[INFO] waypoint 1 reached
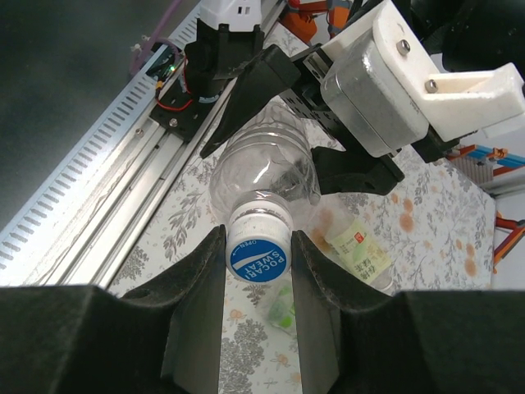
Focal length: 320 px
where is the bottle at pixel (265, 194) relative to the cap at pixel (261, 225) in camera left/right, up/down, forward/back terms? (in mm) Right 2 mm, then up 13 mm, then forward 23 mm.
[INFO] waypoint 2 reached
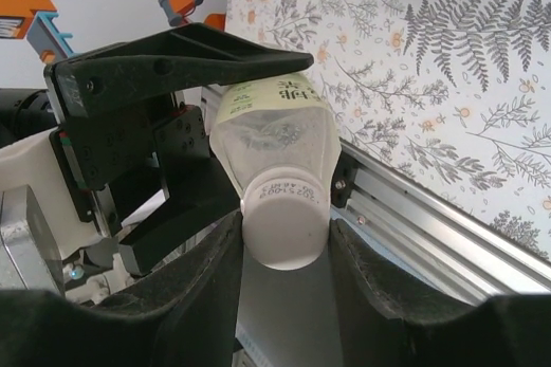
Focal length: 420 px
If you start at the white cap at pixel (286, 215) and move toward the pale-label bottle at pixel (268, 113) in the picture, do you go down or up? Up.
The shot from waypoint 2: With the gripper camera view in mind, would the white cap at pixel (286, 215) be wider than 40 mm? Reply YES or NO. NO.
